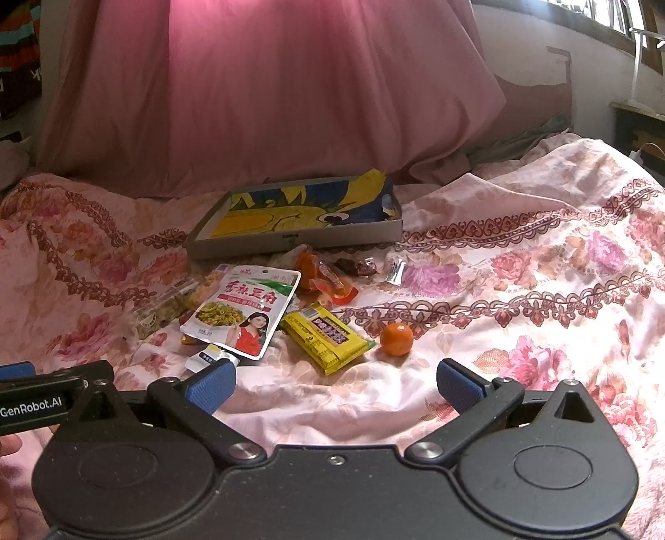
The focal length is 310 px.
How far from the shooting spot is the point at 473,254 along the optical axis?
430mm

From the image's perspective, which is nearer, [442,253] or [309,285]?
[309,285]

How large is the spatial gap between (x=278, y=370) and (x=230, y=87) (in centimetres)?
75.1

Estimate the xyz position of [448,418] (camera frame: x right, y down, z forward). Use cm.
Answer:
(9.4, 11.1, 23.5)

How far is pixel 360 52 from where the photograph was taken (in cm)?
52.4

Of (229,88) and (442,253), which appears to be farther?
(229,88)

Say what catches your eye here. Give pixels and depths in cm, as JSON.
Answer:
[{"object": "small tangerine", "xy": [397, 339], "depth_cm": 30.6}, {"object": "white pouch", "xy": [243, 310], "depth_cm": 34.8}, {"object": "yellow bar", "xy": [326, 337], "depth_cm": 31.7}, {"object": "flowered bedspread", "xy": [520, 257], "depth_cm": 40.9}, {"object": "shallow cardboard box", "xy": [291, 239], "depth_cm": 45.7}, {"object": "dark sweet", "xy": [358, 267], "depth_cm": 43.2}]

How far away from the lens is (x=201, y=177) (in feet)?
2.65

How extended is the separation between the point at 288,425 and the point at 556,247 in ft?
1.40

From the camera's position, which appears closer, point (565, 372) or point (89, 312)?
point (565, 372)

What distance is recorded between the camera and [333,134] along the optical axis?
0.71m

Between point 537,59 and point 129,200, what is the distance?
1.20 m

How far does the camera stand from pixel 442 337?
315 mm

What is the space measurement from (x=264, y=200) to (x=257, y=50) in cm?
43.6

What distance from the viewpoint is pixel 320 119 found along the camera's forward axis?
704 mm

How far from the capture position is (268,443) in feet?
0.76

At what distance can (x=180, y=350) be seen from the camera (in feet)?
1.07

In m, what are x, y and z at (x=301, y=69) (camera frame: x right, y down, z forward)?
(-0.089, -0.556, 0.650)
